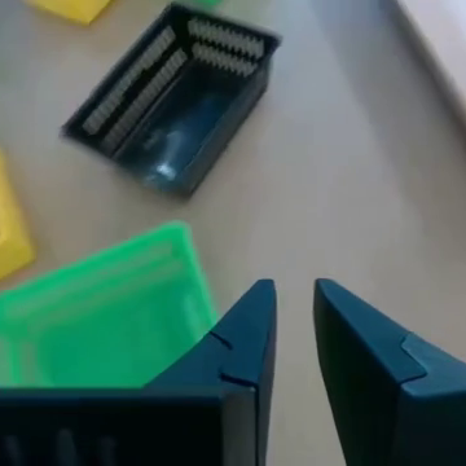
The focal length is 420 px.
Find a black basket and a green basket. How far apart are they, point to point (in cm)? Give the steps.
Black basket: at (159, 117), depth: about 38.4 cm
Green basket: at (91, 329), depth: about 30.9 cm
Offset across the image: about 18.0 cm
Depth offset = 38.4 - 30.9 = 7.5 cm
Straight-line distance = sqrt(offset across the image^2 + depth offset^2) = sqrt(18.0^2 + 7.5^2) = 19.5 cm
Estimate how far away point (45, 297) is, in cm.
27.8
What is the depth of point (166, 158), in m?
0.363
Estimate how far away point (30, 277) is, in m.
0.335
